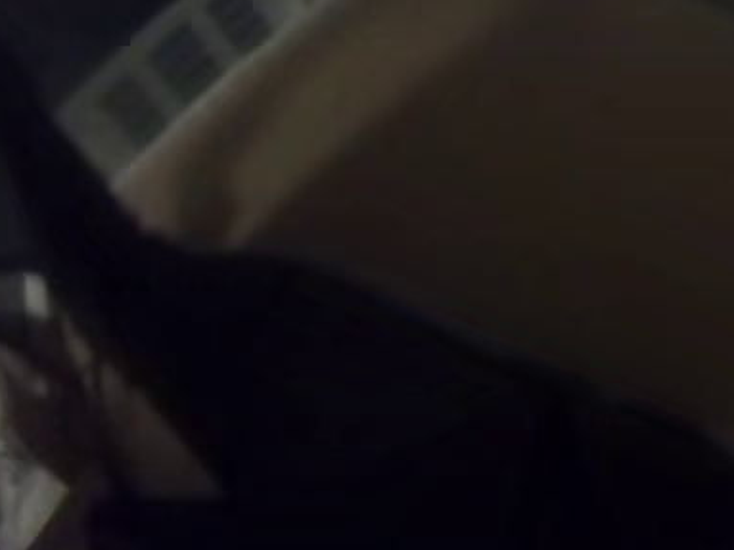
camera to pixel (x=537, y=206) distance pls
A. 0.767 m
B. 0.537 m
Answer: B.
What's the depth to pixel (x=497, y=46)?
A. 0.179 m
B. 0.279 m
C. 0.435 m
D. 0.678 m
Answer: D.
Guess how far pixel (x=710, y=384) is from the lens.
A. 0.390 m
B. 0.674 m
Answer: A.
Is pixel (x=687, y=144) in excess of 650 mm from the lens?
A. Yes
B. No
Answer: B.
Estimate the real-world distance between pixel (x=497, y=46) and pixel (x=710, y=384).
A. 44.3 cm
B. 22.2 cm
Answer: A.
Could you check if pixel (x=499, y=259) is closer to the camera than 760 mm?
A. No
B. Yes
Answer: B.
